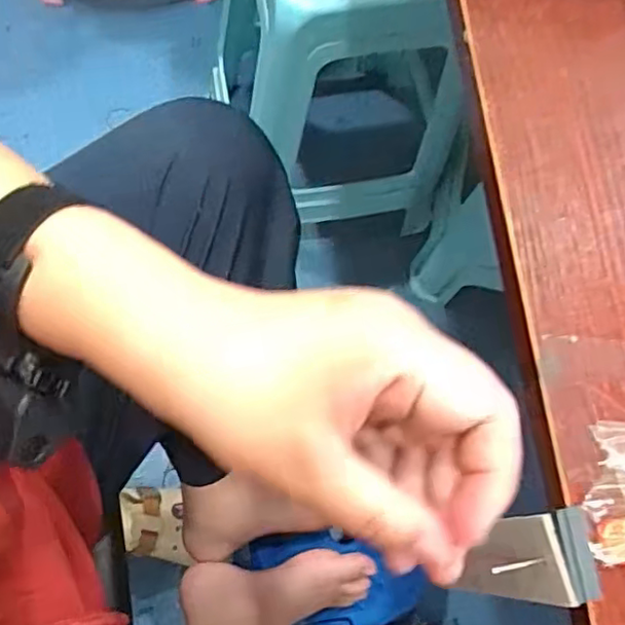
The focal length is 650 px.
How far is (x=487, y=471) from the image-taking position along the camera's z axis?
0.188 m

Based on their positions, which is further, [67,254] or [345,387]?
[67,254]

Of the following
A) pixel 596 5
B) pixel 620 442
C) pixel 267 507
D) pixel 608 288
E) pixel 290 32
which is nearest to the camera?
pixel 620 442

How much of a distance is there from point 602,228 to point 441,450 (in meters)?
0.151

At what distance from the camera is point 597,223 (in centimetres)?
30.4

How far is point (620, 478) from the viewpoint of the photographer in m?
0.256

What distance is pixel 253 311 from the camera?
210 millimetres

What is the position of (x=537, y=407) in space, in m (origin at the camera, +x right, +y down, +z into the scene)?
(0.088, 0.040, 0.272)

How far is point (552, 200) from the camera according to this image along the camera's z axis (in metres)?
0.304

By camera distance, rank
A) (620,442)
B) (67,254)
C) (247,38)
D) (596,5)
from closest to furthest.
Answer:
(67,254) → (620,442) → (596,5) → (247,38)

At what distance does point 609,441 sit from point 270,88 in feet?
2.067

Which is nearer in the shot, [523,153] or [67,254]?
[67,254]

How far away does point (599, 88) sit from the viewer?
0.334 metres

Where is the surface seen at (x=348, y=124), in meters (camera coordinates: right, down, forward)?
(0.055, -0.333, 1.232)

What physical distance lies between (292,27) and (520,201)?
49.1cm

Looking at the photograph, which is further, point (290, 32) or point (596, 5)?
point (290, 32)

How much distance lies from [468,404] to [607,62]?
229 millimetres

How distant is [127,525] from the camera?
0.875 meters

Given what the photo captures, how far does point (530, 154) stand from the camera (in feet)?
1.028

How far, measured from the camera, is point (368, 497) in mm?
190

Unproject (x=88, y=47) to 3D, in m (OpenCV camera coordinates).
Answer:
(-0.455, -0.523, 1.297)

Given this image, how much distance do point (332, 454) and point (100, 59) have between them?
132.1cm

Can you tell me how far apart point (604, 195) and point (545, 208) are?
28 millimetres
